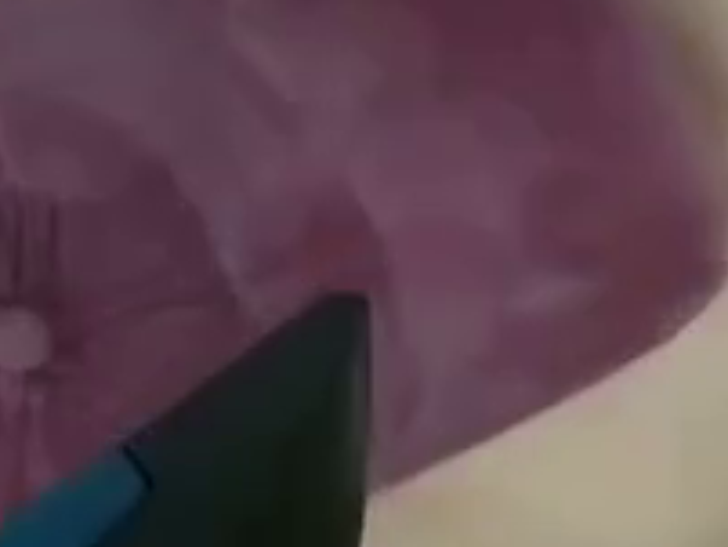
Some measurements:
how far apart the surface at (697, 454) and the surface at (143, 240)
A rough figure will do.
15 cm
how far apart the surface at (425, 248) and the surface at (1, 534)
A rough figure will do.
22 cm
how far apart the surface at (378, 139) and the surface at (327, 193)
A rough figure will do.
2 cm
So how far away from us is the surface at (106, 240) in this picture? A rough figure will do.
31 cm
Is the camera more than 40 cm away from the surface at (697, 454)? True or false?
False
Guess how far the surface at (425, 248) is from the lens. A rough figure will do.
28 cm
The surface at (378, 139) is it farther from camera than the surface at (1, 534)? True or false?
True
